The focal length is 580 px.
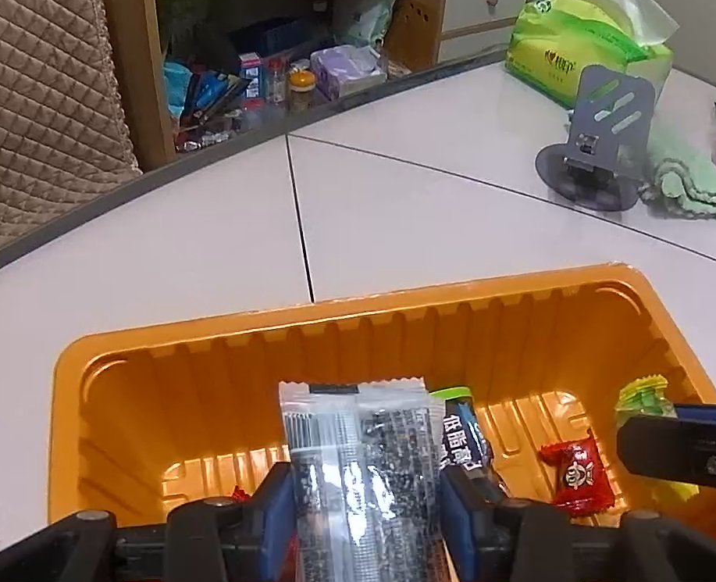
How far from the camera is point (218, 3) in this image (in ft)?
3.71

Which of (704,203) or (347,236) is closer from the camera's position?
(347,236)

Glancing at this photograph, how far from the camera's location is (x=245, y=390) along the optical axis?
0.25 metres

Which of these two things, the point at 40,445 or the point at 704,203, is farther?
the point at 704,203

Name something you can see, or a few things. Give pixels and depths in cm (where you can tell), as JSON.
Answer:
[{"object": "dark wrapped bar", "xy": [462, 438], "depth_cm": 25.2}, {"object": "orange tray", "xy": [385, 328], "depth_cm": 24.6}, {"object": "grey phone stand", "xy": [607, 134], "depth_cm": 38.5}, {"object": "green cloth", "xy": [682, 171], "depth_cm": 40.1}, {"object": "red candy", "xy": [576, 478], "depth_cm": 24.6}, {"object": "black-and-clear speckled packet", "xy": [357, 465]}]

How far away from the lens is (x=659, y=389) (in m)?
0.18

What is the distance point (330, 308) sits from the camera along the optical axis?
242 millimetres

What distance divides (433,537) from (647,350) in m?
0.17

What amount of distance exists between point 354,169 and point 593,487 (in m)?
0.28

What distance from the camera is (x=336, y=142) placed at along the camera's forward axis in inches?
17.68

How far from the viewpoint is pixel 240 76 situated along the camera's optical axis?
99.4 centimetres

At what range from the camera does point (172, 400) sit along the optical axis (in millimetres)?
240

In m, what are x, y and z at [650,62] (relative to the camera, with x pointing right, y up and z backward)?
(0.269, 0.217, -0.463)

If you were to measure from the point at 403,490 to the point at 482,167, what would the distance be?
0.34 metres

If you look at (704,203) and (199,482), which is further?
(704,203)

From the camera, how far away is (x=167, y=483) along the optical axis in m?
0.25

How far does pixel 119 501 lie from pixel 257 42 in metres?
1.05

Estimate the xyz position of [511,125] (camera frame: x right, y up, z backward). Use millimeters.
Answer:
(135, 148, -490)
